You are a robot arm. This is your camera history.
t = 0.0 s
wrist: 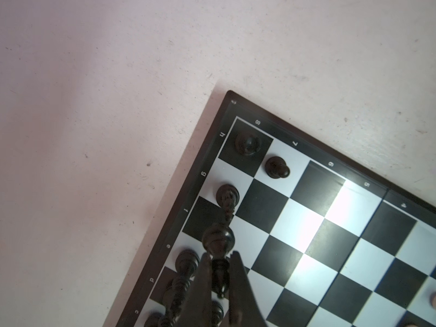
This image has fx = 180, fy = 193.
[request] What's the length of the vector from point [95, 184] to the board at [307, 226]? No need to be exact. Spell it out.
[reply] eighteen centimetres
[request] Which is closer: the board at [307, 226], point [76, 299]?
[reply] the board at [307, 226]
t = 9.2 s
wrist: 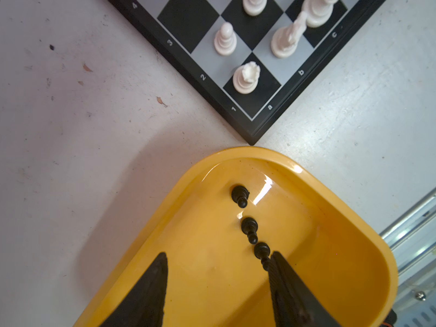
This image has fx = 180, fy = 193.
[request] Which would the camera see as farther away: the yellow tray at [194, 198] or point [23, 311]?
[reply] point [23, 311]
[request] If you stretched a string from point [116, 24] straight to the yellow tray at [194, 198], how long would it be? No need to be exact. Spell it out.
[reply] fifteen centimetres
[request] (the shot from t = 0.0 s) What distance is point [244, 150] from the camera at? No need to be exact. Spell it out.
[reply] thirteen centimetres
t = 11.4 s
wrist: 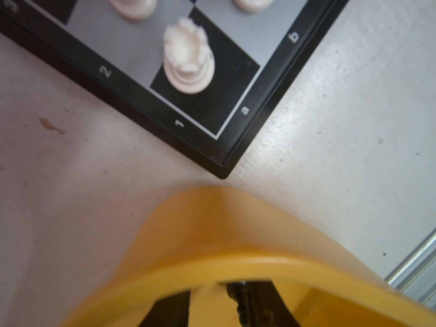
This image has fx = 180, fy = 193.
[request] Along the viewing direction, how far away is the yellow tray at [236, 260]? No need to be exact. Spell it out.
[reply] four centimetres
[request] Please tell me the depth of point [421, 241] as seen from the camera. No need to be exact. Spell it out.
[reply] fourteen centimetres
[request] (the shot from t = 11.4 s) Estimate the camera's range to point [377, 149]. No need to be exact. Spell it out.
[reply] eleven centimetres
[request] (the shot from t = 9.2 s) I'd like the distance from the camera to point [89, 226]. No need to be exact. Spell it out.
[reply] eighteen centimetres
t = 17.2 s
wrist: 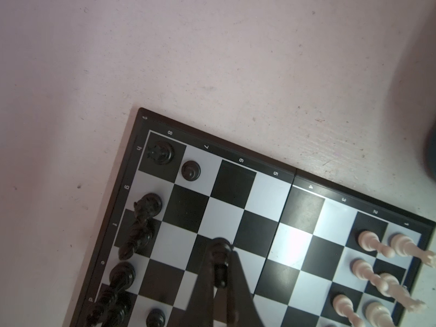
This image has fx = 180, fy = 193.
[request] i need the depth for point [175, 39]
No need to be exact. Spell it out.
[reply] sixteen centimetres
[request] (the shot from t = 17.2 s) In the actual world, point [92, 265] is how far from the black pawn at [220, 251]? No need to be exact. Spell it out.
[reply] thirteen centimetres
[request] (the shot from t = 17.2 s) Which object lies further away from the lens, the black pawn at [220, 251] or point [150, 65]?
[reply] point [150, 65]
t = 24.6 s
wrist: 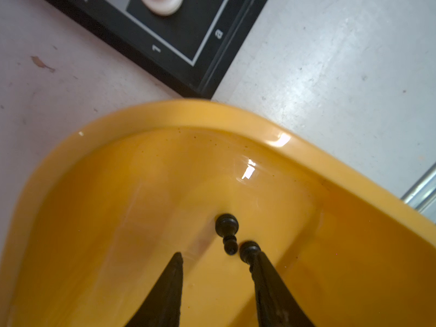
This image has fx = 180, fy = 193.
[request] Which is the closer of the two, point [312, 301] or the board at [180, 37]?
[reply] the board at [180, 37]
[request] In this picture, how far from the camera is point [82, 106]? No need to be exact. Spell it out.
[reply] ten centimetres
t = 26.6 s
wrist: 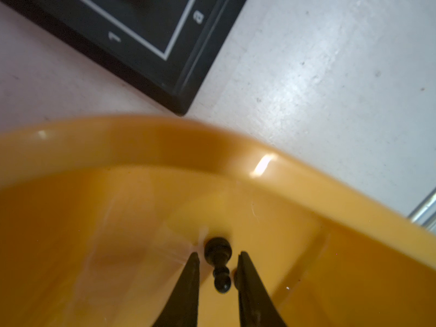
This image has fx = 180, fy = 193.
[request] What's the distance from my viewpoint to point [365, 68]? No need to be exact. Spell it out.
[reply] nine centimetres
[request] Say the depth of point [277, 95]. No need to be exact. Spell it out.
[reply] nine centimetres
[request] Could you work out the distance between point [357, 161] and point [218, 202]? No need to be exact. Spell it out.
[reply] eight centimetres
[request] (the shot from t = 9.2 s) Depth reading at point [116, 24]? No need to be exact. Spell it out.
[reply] fourteen centimetres
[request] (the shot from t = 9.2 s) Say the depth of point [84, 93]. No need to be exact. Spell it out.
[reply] fifteen centimetres
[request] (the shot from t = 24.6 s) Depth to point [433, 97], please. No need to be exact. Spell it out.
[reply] twelve centimetres
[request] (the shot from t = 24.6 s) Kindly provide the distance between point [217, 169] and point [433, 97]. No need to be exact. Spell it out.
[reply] fourteen centimetres
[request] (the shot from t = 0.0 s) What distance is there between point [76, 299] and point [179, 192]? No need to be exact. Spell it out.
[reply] fifteen centimetres
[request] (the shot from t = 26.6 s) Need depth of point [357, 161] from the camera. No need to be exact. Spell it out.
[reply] eleven centimetres
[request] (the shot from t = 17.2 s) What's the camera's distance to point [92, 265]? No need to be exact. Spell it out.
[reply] fifteen centimetres
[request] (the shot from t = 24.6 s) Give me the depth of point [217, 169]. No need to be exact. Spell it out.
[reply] eleven centimetres
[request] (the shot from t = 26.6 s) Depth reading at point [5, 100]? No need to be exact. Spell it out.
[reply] seven centimetres
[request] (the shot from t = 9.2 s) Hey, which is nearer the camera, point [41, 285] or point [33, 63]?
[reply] point [33, 63]
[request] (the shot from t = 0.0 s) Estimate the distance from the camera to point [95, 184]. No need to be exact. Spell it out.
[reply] sixteen centimetres
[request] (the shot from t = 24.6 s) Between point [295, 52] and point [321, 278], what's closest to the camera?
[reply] point [295, 52]
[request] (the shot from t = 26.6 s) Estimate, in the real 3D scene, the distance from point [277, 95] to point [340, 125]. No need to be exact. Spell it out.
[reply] four centimetres
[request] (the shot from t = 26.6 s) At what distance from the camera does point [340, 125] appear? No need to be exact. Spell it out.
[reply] ten centimetres
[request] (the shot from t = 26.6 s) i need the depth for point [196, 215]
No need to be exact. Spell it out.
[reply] ten centimetres
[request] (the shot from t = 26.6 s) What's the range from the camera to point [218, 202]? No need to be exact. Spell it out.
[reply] ten centimetres
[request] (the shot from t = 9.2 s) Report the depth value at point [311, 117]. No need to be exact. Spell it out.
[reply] sixteen centimetres
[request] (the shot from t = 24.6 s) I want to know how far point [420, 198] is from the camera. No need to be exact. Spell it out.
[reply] fourteen centimetres
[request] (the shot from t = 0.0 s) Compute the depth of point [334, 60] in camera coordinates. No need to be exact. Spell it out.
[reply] fifteen centimetres
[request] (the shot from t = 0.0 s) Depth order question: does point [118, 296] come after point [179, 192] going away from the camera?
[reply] yes
